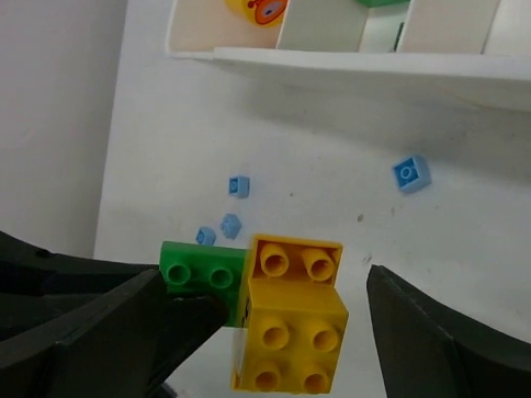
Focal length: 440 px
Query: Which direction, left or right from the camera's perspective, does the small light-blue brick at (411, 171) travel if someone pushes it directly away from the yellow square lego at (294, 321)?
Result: right
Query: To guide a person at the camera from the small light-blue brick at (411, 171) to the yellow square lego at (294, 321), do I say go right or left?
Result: left
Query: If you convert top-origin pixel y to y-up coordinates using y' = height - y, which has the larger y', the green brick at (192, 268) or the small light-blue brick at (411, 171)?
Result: the small light-blue brick
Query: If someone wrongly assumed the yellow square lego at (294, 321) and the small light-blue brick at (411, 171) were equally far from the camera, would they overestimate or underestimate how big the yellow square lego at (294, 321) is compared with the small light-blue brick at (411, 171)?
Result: overestimate
